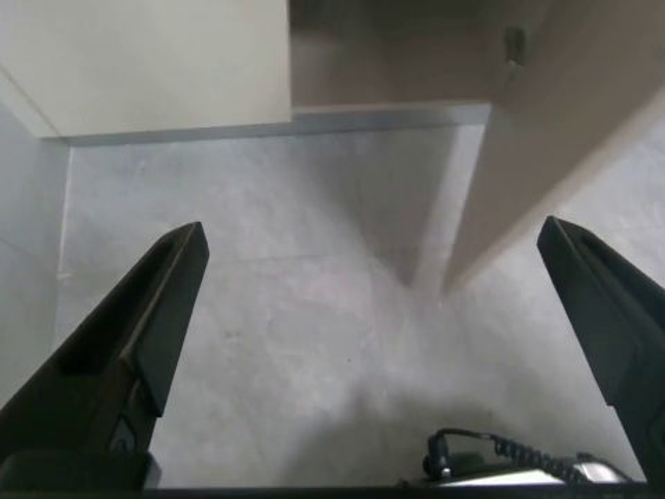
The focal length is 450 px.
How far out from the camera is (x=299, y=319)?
82.3 cm

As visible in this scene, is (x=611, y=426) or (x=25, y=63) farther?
(x=611, y=426)

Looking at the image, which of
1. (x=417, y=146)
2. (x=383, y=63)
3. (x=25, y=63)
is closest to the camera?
(x=25, y=63)

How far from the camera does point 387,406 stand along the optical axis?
0.78m

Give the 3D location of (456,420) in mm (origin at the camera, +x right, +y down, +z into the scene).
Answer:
(214, 296, 773)

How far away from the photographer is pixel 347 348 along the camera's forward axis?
2.649ft

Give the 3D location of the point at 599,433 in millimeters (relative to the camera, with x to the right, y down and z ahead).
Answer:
(469, 323, 774)

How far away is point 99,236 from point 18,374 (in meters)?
0.28

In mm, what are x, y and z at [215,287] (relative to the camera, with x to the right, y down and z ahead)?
(-215, 69, 832)

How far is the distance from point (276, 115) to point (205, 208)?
0.23 m

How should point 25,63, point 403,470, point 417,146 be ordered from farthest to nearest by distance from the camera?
point 417,146
point 403,470
point 25,63

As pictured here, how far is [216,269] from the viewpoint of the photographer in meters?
0.84

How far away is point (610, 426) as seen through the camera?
77.7 centimetres

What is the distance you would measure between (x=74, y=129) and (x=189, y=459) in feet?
1.94

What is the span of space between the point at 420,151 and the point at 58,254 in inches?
28.59

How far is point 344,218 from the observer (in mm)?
895

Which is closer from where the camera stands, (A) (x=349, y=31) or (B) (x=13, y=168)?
(B) (x=13, y=168)

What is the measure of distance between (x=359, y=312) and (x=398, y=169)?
311mm

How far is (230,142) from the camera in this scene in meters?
0.93

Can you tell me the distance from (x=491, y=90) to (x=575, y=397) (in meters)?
0.58

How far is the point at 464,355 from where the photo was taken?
81.3 centimetres

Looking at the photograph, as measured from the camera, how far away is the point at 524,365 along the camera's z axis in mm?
809

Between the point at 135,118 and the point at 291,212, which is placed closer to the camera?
the point at 135,118
